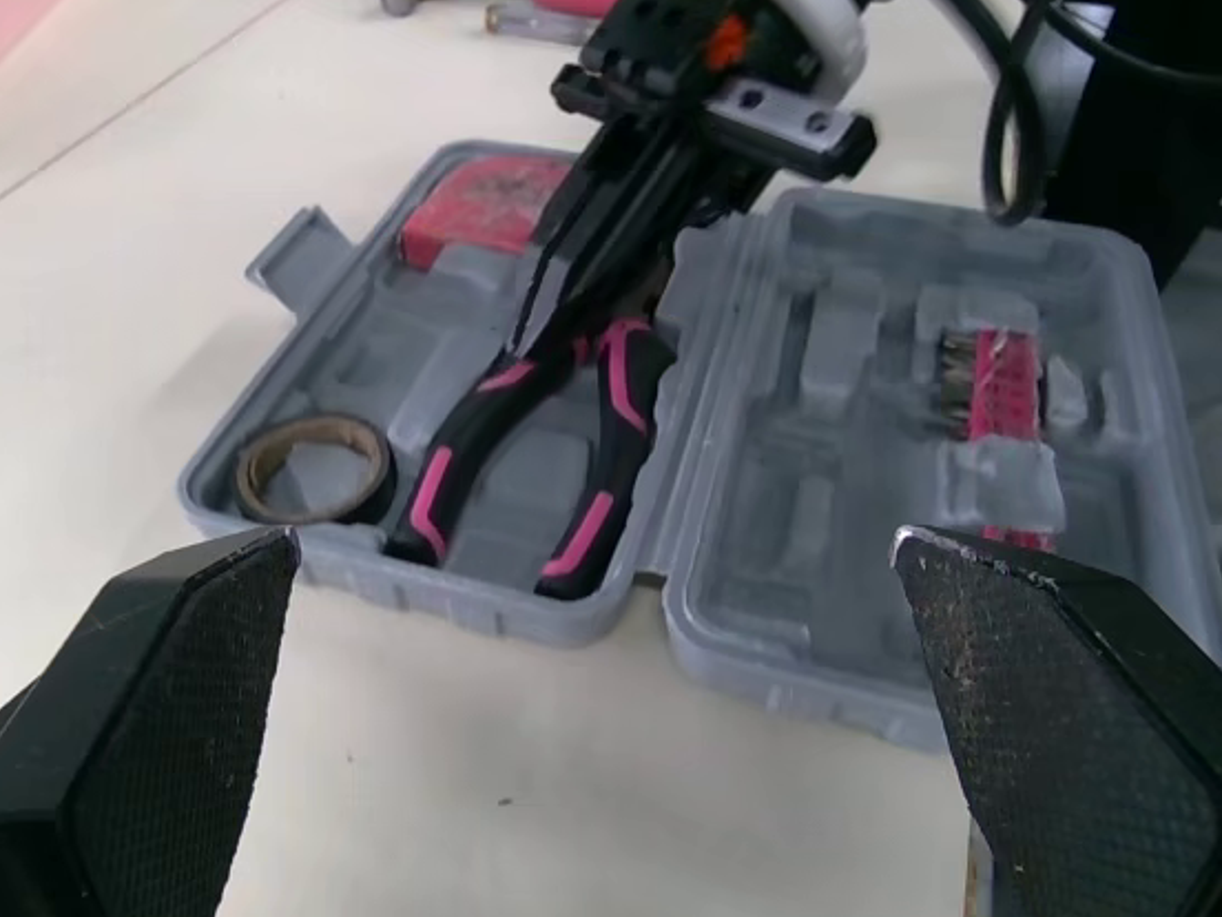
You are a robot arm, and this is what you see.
Set the gripper width for the black tape roll at (266,450): how wide is it?
[A] 1.1 centimeters
[B] 2.2 centimeters
[C] 4.4 centimeters
[D] 8.9 centimeters

[C] 4.4 centimeters

What's the range from the camera to the black tape roll at (266,450)?
[A] 24.2 centimeters
[B] 56.6 centimeters
[C] 37.0 centimeters

[A] 24.2 centimeters

